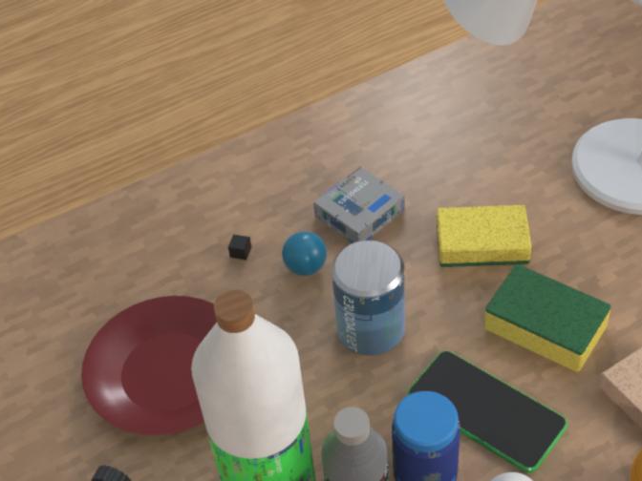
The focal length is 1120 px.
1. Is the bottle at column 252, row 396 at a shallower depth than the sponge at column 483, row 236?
yes
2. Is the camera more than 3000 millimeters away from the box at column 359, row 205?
no
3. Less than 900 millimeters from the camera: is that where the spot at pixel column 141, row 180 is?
no
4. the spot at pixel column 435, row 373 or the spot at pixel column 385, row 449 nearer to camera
the spot at pixel column 385, row 449
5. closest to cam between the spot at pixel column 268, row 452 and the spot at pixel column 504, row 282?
the spot at pixel column 268, row 452
